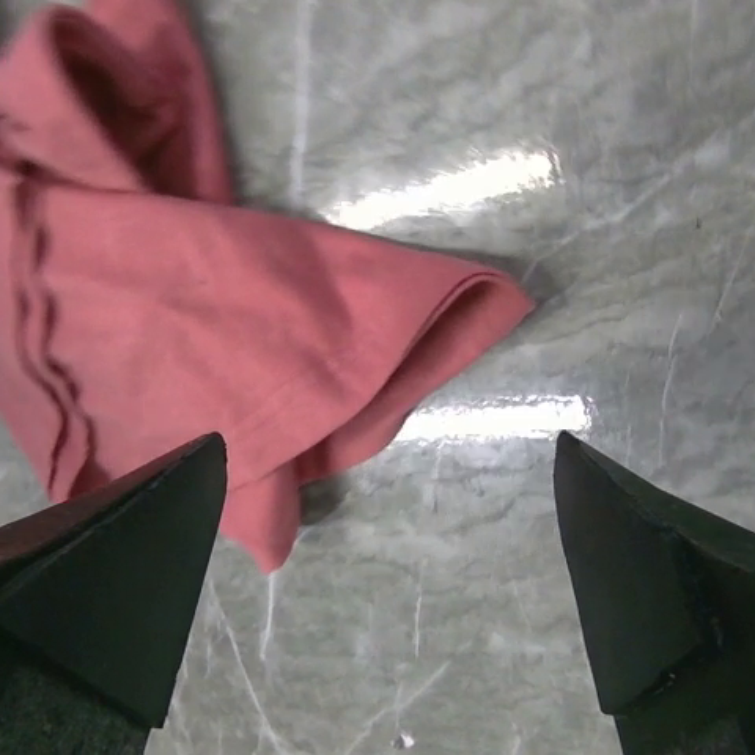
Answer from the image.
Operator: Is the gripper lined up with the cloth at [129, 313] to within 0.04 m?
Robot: Nope
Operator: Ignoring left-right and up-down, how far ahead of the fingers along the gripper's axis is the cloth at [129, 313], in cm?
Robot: Along the tool axis, the cloth at [129, 313] sits beyond the tool tip by 8.7 cm.
